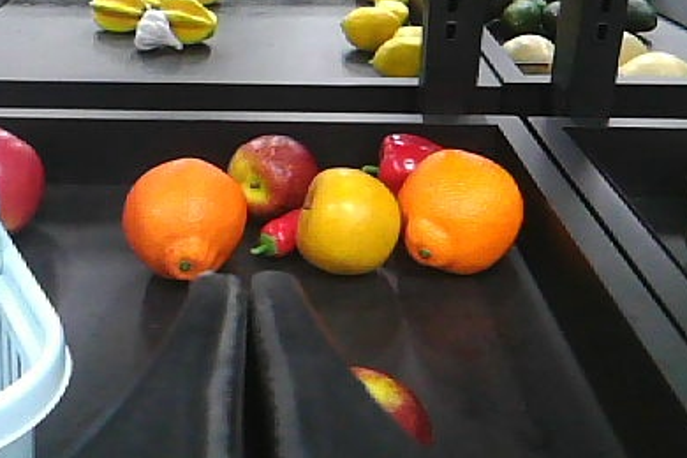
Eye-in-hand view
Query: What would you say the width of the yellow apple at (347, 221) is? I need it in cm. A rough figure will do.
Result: About 7 cm.
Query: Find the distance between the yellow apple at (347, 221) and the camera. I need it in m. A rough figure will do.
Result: About 0.63 m.
